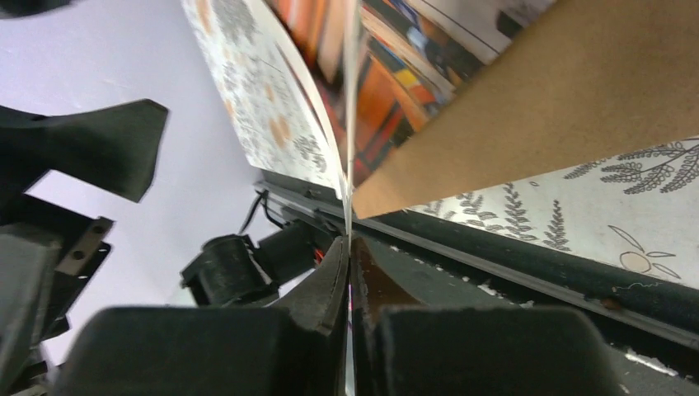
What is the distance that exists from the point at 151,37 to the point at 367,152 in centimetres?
56.1

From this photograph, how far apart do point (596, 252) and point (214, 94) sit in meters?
0.665

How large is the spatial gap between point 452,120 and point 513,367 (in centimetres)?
14.0

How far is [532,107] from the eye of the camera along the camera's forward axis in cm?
12.2

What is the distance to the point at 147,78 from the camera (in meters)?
0.605

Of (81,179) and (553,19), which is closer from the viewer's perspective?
(553,19)

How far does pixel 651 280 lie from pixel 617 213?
0.087 ft

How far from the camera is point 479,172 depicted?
0.157 m

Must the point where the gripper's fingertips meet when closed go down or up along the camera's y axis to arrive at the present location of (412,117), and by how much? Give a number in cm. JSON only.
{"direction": "up", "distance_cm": 6.1}

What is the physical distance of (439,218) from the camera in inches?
7.90

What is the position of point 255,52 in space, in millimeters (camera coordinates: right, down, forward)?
(-98, -150, 356)

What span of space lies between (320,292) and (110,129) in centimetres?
16.8

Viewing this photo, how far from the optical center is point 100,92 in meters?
0.578

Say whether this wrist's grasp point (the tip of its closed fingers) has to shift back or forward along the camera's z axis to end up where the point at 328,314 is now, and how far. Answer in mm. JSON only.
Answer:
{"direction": "back", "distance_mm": 79}

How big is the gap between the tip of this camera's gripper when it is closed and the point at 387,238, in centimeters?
13.3

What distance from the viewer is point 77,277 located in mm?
185

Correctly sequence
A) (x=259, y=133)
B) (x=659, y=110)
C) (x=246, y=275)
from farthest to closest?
1. (x=259, y=133)
2. (x=246, y=275)
3. (x=659, y=110)

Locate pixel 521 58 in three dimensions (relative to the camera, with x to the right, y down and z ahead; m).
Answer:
(0.056, -0.048, 0.117)

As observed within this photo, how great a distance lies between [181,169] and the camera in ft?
2.122

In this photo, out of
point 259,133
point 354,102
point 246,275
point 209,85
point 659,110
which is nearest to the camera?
point 659,110

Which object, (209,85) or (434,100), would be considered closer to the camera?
(434,100)

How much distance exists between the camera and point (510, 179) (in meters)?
0.144

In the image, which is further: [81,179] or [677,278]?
[81,179]

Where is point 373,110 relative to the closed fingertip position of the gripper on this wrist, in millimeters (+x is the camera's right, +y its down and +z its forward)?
(13, -72, 60)

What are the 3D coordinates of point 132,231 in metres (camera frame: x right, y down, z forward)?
(-0.390, 0.052, 0.625)

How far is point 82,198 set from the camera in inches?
23.05
